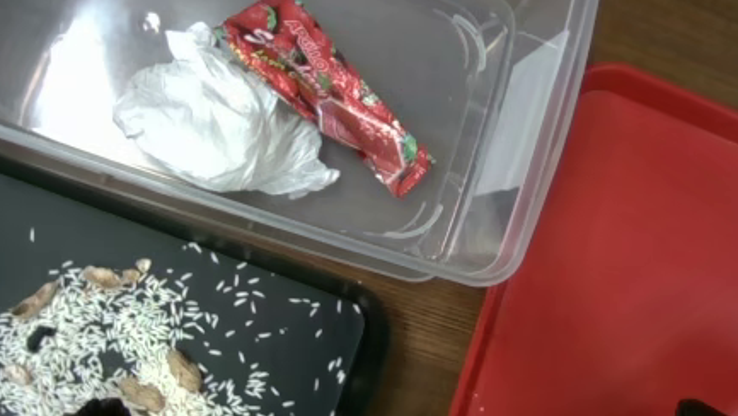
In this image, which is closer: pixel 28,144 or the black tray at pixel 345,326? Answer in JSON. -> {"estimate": "pixel 28,144"}
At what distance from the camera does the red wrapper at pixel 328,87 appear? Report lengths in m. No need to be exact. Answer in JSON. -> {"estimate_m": 0.32}
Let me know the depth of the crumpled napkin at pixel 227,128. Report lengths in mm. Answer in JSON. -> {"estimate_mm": 287}
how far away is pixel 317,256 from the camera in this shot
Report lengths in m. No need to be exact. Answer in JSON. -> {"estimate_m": 0.32}
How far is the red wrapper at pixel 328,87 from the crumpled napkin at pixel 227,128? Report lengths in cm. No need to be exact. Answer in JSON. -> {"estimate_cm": 7}
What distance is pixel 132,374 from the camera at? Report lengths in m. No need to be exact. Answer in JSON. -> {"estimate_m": 0.31}
